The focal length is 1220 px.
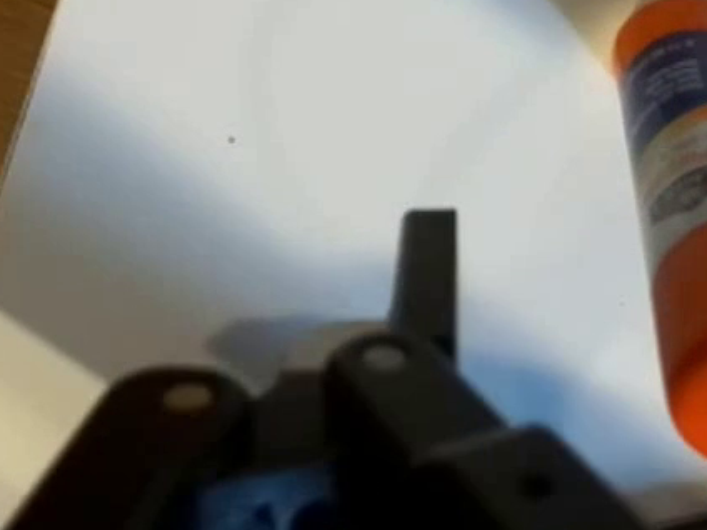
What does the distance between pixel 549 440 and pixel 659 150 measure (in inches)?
4.08

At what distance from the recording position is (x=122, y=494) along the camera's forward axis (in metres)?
0.11

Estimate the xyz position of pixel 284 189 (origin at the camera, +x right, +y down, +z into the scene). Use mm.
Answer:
(-16, -18, 282)

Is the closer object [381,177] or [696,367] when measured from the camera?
[696,367]

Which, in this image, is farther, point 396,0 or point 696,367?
point 396,0

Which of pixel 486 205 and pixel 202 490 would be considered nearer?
pixel 202 490

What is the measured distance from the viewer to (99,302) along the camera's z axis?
0.31m

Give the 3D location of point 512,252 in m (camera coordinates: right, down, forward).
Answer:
(0.038, -0.003, 0.287)

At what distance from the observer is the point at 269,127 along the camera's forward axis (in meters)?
0.27

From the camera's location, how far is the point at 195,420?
115 mm

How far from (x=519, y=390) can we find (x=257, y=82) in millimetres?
107

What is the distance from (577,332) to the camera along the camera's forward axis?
11.81 inches

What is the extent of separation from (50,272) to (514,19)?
0.13 meters

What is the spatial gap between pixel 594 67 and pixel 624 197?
0.04 meters

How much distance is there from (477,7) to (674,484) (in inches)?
5.90

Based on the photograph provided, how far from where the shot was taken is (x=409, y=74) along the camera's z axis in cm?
26.1

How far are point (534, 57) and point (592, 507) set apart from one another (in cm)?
17.4

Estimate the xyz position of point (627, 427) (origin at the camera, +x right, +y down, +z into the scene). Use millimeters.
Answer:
(71, 42, 318)

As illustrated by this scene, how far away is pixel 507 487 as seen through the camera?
3.81 inches

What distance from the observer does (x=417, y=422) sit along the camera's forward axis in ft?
0.37

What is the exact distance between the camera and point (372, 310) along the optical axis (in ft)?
0.99

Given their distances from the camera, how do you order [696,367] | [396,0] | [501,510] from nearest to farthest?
[501,510] → [696,367] → [396,0]

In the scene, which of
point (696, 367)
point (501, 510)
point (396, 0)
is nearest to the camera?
point (501, 510)
